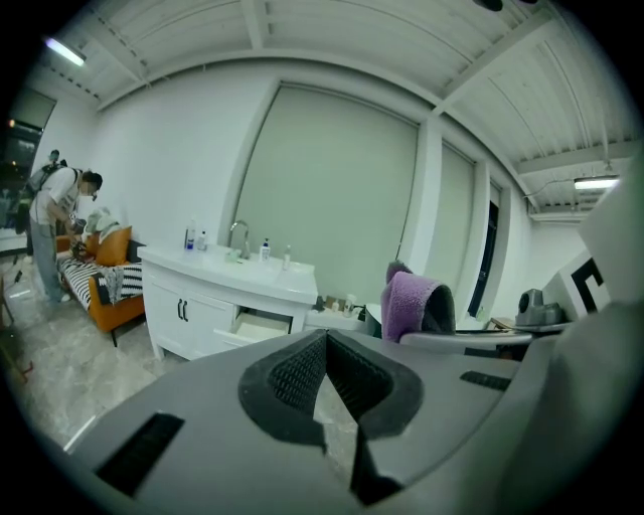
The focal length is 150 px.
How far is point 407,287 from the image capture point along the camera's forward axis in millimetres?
103

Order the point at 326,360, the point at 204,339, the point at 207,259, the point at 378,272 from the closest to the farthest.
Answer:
the point at 326,360 → the point at 204,339 → the point at 207,259 → the point at 378,272

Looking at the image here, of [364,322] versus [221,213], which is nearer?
[221,213]

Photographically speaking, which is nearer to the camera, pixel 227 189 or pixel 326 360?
pixel 326 360

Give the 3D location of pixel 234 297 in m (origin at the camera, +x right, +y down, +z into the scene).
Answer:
(-0.403, 0.189, 0.617)

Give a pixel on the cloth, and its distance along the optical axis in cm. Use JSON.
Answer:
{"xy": [409, 301], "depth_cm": 9.5}

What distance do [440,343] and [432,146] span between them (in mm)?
1862

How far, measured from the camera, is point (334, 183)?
1228mm

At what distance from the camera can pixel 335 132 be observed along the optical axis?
3.800 ft

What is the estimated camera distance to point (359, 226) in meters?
1.310

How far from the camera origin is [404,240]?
135.4cm

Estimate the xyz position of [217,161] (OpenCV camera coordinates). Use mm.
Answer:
(-818, -729, 919)

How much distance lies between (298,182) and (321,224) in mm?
408

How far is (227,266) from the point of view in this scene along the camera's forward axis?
889mm

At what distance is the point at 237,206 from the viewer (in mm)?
1147

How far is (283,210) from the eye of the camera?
47.39 inches

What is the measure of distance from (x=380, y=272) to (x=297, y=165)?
1.226 metres

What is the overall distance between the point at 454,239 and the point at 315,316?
1.751 metres
